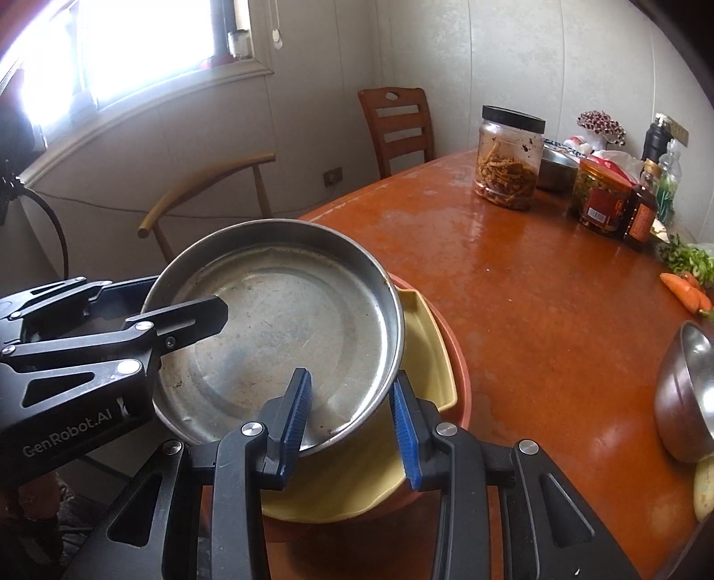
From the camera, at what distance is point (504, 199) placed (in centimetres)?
32.0

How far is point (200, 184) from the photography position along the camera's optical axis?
2.217 ft

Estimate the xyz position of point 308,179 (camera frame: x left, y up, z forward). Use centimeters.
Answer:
(18.7, 54.3, 109.1)

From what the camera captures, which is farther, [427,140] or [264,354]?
[427,140]

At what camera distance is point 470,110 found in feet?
2.930

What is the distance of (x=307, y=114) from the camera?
90.5cm

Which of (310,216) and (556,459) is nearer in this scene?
(556,459)

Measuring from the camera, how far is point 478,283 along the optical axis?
22.4cm

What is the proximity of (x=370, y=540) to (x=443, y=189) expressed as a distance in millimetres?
415

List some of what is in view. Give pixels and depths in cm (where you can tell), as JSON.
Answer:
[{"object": "yellow dish", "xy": [428, 356]}, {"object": "orange dish", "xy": [459, 370], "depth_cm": 13.6}, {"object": "steel plate", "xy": [285, 325], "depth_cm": 14.8}]

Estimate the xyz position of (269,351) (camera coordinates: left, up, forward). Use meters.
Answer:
(0.043, -0.024, 0.139)

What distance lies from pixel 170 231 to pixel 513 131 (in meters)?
0.917

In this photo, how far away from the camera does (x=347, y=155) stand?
1180 millimetres

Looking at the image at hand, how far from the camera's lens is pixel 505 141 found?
26.8 cm

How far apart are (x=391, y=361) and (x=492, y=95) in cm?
123.9

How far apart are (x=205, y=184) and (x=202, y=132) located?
0.624 feet

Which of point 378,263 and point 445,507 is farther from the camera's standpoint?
point 378,263

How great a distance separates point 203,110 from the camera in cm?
61.3
